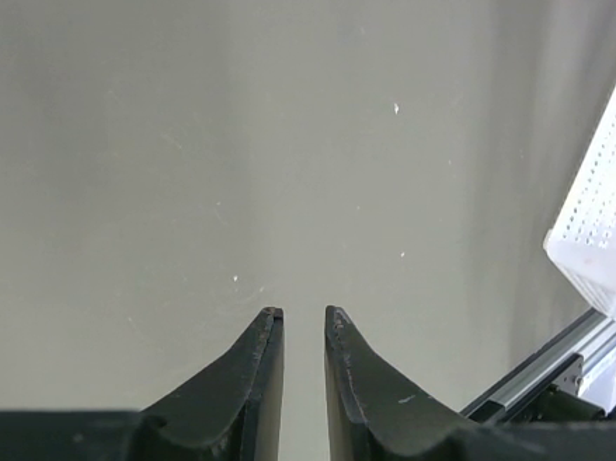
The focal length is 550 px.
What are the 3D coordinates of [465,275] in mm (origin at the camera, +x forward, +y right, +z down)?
(473, 135, 39)

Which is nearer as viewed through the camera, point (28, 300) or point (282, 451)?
point (28, 300)

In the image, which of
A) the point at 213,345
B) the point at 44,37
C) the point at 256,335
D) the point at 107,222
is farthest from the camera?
the point at 213,345

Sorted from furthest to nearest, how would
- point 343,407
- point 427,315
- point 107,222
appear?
point 427,315 > point 107,222 > point 343,407

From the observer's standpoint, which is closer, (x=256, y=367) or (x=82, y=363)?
(x=256, y=367)

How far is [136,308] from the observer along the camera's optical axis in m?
0.269

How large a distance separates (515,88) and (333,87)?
211mm

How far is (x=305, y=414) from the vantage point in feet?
1.226

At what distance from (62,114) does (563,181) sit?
494mm

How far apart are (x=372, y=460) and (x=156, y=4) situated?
0.793ft

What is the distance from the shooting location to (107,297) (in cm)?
25.7

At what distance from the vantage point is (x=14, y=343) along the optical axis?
0.233 metres

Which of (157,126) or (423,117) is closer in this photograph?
(157,126)

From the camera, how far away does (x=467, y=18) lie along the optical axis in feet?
1.292

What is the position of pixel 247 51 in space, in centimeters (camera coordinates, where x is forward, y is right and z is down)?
(27.8, -3.0, -9.0)

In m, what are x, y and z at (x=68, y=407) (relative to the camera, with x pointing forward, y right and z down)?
(0.255, -0.115, 0.084)

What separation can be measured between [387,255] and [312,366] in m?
0.095

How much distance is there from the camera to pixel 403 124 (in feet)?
1.222

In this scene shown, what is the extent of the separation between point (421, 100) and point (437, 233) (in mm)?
106

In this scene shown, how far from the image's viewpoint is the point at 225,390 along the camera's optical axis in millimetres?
87

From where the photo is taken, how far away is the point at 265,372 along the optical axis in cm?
9.7

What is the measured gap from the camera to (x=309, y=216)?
0.333 metres

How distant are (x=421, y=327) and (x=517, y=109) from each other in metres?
0.201
